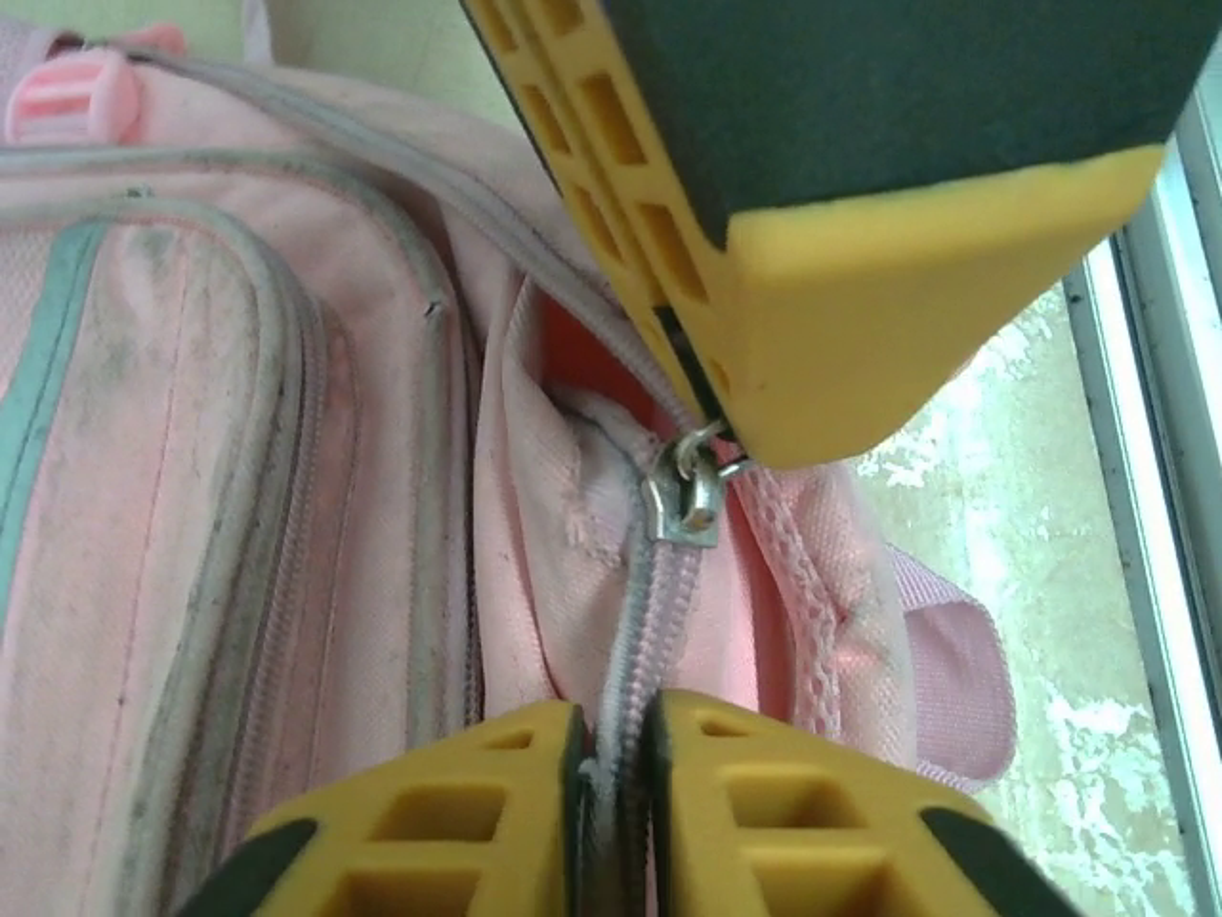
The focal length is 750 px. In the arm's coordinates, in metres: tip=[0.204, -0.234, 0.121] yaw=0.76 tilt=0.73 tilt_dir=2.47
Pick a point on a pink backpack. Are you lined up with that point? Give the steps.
Pink backpack: pixel (340, 419)
Going straight down, the gripper lands at: (619, 736)
Gap right in the image ≈ -0.062 m
Gap up in the image ≈ 0.057 m
Image right, in the arm's axes = (cos(yaw), sin(yaw)) = (cos(0.76), sin(0.76)) = (0.725, 0.689)
Image up, in the arm's axes = (-sin(yaw), cos(yaw)) = (-0.689, 0.725)
Move = gap right · image right + gap up · image up = -0.062 · (0.725, 0.689) + 0.057 · (-0.689, 0.725) = (-0.084, -0.001) m
Goal = tip + move = (0.204, -0.234) + (-0.084, -0.001) = (0.120, -0.235) m
Distance to move = √((-0.084)² + (-0.001)²) = 0.084 m
Lined up (within 0.02 m)? 0.084 ≥ 0.02, so no
